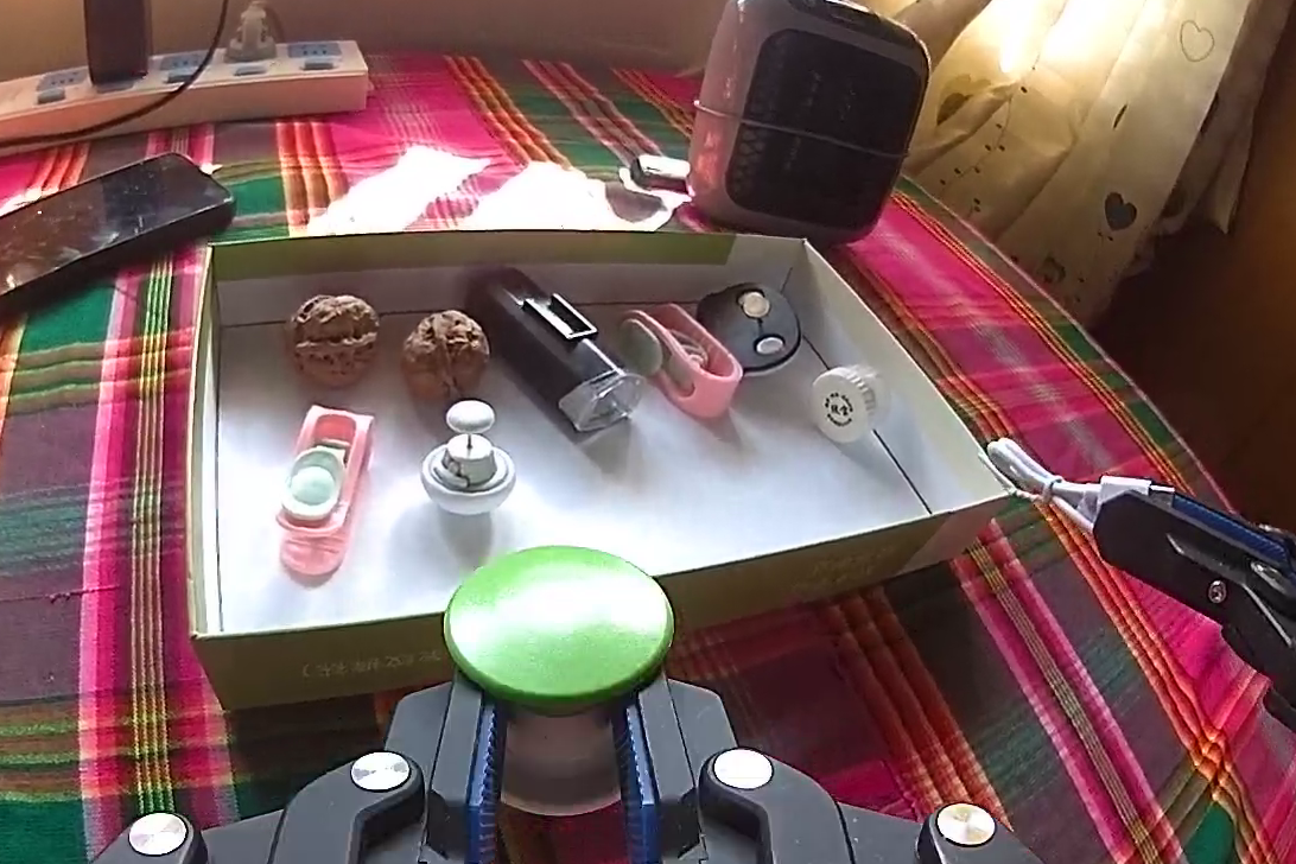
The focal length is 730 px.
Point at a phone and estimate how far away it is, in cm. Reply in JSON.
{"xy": [63, 246], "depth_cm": 24.1}
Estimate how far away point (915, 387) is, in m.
0.245
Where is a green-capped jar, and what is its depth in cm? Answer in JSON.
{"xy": [558, 621], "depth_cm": 10.2}
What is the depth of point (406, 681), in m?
0.163
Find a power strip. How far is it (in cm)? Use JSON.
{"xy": [268, 91], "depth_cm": 36.0}
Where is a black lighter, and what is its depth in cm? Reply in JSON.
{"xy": [554, 354], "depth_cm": 23.1}
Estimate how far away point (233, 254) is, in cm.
21.9
